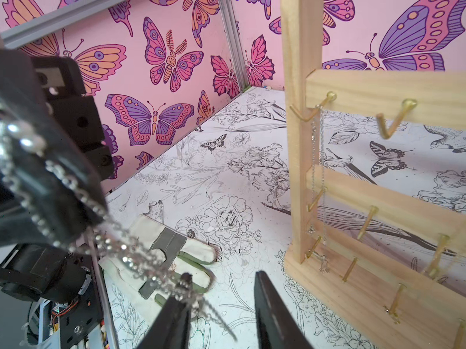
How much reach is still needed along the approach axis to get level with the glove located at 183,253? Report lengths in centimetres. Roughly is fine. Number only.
21
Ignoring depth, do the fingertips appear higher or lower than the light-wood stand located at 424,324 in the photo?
higher
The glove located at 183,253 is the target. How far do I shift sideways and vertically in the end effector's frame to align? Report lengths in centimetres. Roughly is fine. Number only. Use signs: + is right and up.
-8, -21
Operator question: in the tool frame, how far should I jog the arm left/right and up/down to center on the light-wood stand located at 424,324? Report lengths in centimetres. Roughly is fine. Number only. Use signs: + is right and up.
22, -15
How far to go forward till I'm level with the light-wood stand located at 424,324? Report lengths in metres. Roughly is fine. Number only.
0.06
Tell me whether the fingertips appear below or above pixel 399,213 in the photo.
below
